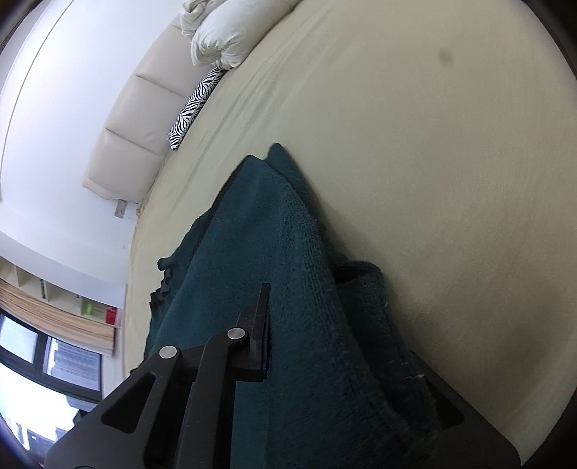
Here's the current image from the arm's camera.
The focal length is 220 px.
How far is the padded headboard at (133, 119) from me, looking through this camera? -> Maybe 45.5 inches.
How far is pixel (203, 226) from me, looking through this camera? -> Maybe 10.5 inches.
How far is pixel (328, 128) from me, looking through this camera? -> Maybe 6.6 inches.
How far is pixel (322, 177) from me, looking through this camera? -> Maybe 6.1 inches.
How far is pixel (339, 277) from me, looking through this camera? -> Maybe 4.4 inches.
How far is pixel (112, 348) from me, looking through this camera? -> Maybe 65.2 inches.
